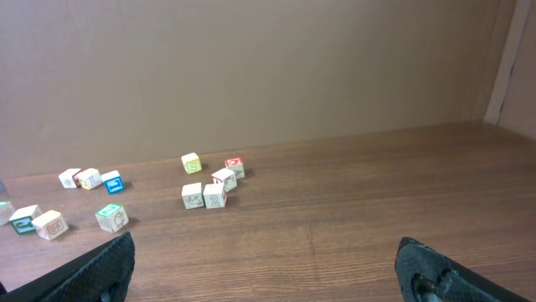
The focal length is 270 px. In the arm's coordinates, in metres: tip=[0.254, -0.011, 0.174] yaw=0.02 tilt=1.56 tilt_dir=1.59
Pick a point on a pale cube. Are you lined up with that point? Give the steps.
Pale cube: pixel (193, 190)
Spot straight below the gripper: below the picture
Offset right in the picture ≈ -0.138 m
Offset up in the picture ≈ 0.302 m
Picture right, in the arm's axes = (cos(yaw), sin(yaw)) = (cos(0.02), sin(0.02)) = (1.000, 0.020)
Picture up, in the arm's axes = (-sin(yaw), cos(yaw)) = (-0.020, 1.000)
Move = offset right · picture right + offset up · picture up = -0.138 · (1.000, 0.020) + 0.302 · (-0.020, 1.000) = (-0.144, 0.299) m
Target = tip + move = (0.254, -0.011) + (-0.144, 0.299) = (0.110, 0.288) m
Length of the move = √((-0.144)² + 0.299²) = 0.332 m
Lined up (within 0.02 m)? 0.332 ≥ 0.02, so no
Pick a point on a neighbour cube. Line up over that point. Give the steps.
Neighbour cube: pixel (112, 217)
Spot straight below the gripper: below the picture
Offset right in the picture ≈ -0.251 m
Offset up in the picture ≈ 0.252 m
Picture right, in the arm's axes = (cos(yaw), sin(yaw)) = (cos(0.02), sin(0.02)) = (1.000, 0.020)
Picture up, in the arm's axes = (-sin(yaw), cos(yaw)) = (-0.020, 1.000)
Move = offset right · picture right + offset up · picture up = -0.251 · (1.000, 0.020) + 0.252 · (-0.020, 1.000) = (-0.256, 0.247) m
Target = tip + move = (0.254, -0.011) + (-0.256, 0.247) = (-0.002, 0.236) m
Length of the move = √((-0.256)² + 0.247²) = 0.356 m
Lined up before the move (within 0.02 m)? 0.356 ≥ 0.02, so no
